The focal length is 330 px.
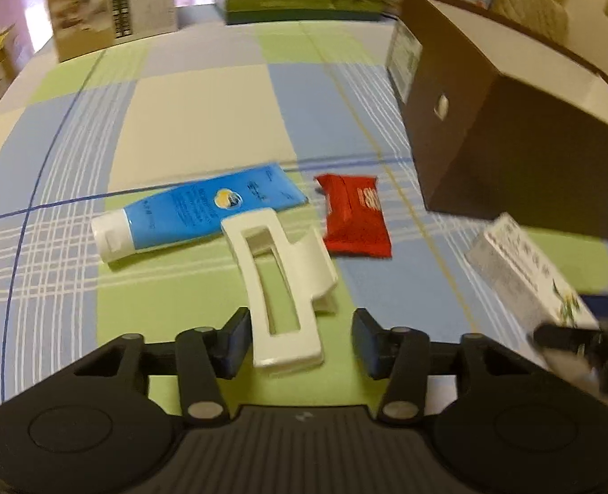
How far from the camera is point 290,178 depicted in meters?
0.238

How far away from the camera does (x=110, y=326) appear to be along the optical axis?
0.160 m

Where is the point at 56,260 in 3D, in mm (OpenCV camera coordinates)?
(-162, 11, 175)

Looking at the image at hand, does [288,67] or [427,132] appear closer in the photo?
[427,132]

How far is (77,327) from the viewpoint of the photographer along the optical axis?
15.5 centimetres

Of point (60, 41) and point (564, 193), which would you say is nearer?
point (564, 193)

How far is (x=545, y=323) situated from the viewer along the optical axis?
16.6 centimetres

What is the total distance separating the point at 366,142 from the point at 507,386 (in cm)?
24.3

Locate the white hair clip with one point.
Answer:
(280, 293)

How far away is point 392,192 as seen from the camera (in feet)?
0.795

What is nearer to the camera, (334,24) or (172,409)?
(172,409)

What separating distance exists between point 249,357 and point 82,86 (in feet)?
1.134

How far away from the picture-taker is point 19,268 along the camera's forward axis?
0.166 metres

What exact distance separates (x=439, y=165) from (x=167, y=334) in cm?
20.1

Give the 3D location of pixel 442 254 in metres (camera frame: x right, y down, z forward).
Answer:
(0.094, 0.006, 0.215)

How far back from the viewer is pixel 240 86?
30.2cm

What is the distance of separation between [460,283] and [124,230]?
0.209 metres

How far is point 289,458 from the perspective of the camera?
1.96 inches
